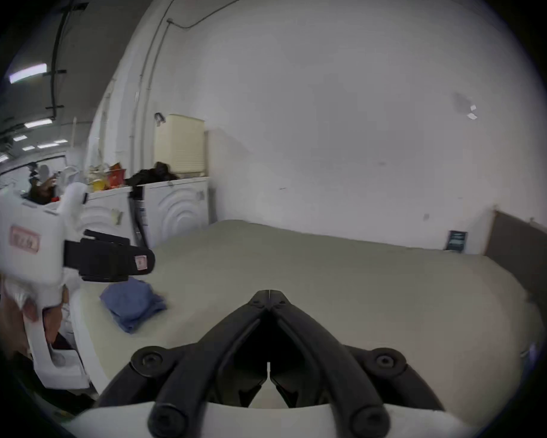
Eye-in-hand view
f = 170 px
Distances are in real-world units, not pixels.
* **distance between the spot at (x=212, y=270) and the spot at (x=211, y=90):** 151 centimetres
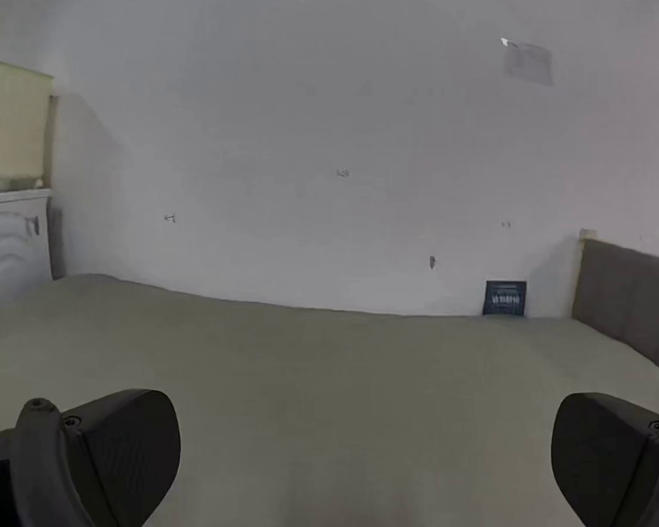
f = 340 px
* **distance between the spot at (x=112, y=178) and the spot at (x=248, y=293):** 73 centimetres
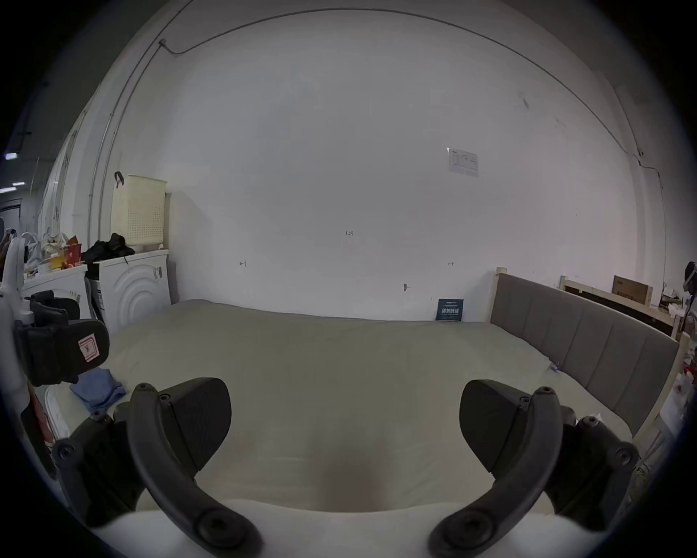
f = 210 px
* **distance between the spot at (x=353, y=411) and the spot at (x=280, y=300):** 86 centimetres
